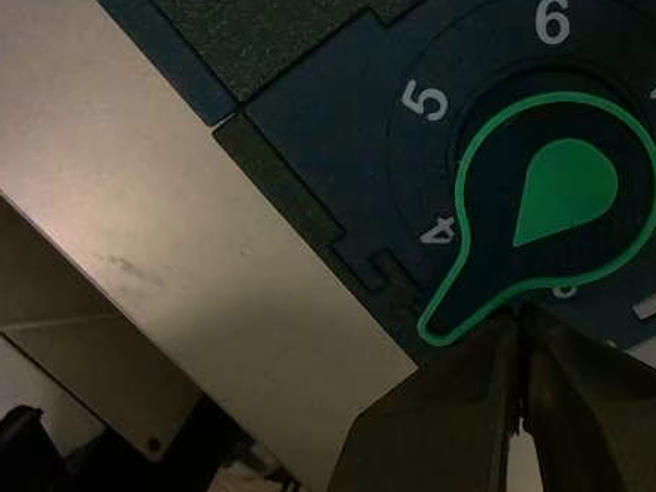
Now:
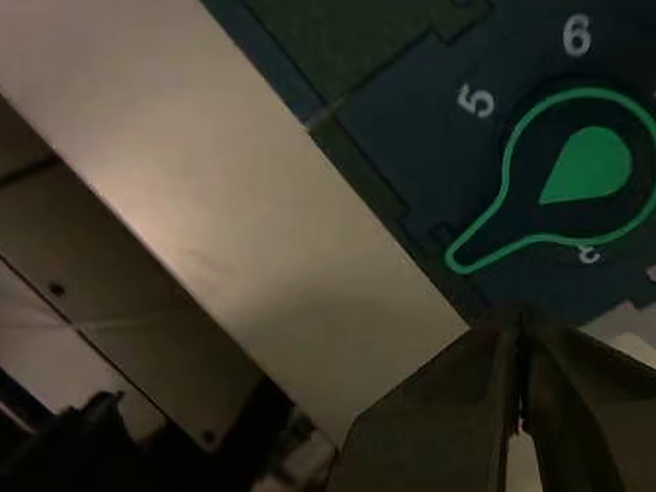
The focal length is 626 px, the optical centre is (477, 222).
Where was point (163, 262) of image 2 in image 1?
[80, 268]
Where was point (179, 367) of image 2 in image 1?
[121, 371]
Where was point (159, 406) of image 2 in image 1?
[96, 412]
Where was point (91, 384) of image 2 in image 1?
[14, 394]
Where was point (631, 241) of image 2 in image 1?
[616, 273]
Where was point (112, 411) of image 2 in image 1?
[33, 427]
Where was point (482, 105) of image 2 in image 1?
[432, 105]
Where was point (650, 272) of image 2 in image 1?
[638, 309]
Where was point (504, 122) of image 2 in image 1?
[459, 127]
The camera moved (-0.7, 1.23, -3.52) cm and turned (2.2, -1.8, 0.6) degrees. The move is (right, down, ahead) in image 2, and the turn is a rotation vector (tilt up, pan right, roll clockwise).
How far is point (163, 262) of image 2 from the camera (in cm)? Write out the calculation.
In image 1: (80, 268)
Lens distortion: small
Corrected for the turn = (80, 268) rotated by (-2.2, 1.8, -0.6) degrees = (106, 295)
Disparity in x = 106 - 163 = -57 px
Pixels from centre = 106 - 477 = -371 px
Depth = (focal length * move right - pixels from centre * move ahead) / disparity = (626 * (-0.7) - (-371) * (-3.52)) / (-57) = (-438.2 - 1305.92) / (-57) = -1744.12 / (-57) = 30.6 cm
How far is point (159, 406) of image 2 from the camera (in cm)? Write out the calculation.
In image 1: (96, 412)
Lens distortion: small
Corrected for the turn = (96, 412) rotated by (-2.2, 1.8, -0.6) degrees = (120, 439)
Disparity in x = 120 - 159 = -39 px
Pixels from centre = 120 - 477 = -357 px
Depth = (focal length * move right - pixels from centre * move ahead) / disparity = (626 * (-0.7) - (-357) * (-3.52)) / (-39) = (-438.2 - 1256.64) / (-39) = -1694.84 / (-39) = 43.5 cm
